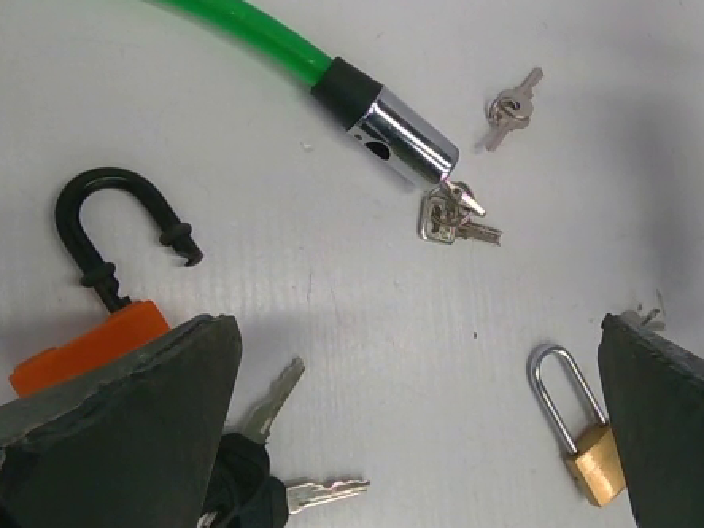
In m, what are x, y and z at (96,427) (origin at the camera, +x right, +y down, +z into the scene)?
(-0.036, 0.023, 0.091)

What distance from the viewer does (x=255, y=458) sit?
0.206 m

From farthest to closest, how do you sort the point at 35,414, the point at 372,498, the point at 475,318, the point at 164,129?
the point at 475,318
the point at 372,498
the point at 164,129
the point at 35,414

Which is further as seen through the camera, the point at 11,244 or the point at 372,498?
the point at 372,498

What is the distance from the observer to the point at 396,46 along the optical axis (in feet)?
0.822

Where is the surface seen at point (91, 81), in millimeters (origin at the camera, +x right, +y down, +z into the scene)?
(-81, -57, 202)

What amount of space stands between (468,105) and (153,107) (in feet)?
0.419

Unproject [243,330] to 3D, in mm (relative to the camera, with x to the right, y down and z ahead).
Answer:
(-36, 22, 216)

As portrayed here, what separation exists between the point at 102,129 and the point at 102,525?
0.463 ft

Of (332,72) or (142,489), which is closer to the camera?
(142,489)

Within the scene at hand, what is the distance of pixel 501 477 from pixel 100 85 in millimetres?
209

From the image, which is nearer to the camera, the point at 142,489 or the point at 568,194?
the point at 142,489

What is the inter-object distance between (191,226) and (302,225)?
0.040 meters

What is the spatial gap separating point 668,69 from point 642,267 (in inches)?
4.52

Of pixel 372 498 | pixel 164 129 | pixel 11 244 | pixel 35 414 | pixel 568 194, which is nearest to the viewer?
pixel 35 414

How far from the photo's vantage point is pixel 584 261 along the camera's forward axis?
0.285 m

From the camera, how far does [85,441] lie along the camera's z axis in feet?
0.291

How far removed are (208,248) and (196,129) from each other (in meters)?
0.040

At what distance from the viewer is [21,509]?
0.075 metres

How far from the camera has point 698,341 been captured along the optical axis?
317 millimetres

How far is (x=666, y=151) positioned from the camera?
0.318m

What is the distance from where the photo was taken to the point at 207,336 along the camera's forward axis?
0.442 ft

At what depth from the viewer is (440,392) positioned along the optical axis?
24.6 centimetres
